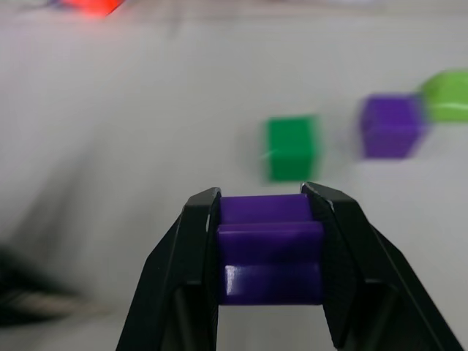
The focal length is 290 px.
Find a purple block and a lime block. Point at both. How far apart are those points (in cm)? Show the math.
Purple block: at (270, 253), depth ~ 7.2 cm
Lime block: at (446, 94), depth ~ 17.9 cm
Offset across the image ~ 14.4 cm
Depth offset = 17.9 - 7.2 = 10.7 cm
Total distance = sqrt(offset across the image**2 + depth offset**2) = sqrt(14.4**2 + 10.7**2) = 17.9 cm
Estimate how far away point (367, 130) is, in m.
0.17
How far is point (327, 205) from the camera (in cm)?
7.2
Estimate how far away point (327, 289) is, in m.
0.07
